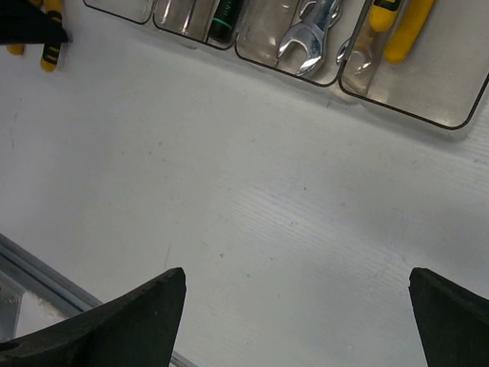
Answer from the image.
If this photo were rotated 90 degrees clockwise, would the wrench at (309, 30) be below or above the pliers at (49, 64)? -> below
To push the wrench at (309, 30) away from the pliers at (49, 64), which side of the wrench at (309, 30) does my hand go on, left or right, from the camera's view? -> left
